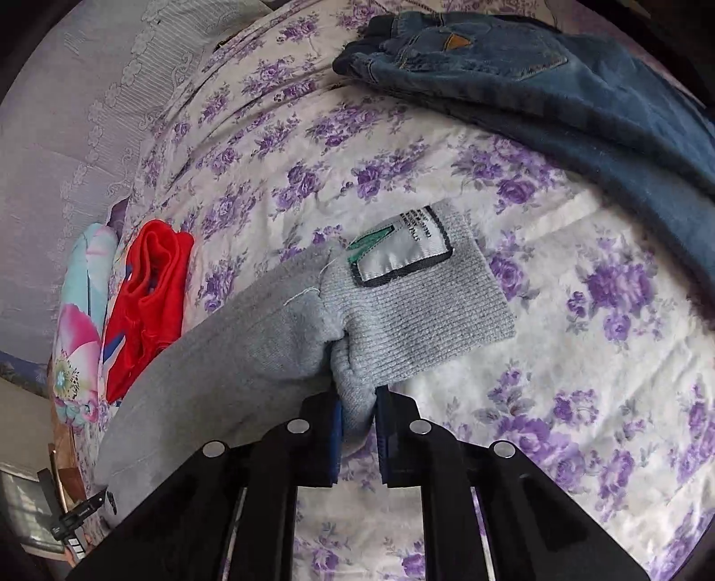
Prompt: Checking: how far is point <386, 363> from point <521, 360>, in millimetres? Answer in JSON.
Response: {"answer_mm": 60}

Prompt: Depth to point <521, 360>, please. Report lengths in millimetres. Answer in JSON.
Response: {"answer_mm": 103}

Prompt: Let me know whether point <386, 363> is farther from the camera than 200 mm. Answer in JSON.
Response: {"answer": false}

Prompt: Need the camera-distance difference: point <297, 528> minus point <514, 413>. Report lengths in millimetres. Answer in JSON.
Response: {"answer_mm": 22}

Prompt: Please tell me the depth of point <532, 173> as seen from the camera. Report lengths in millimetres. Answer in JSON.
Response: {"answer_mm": 120}

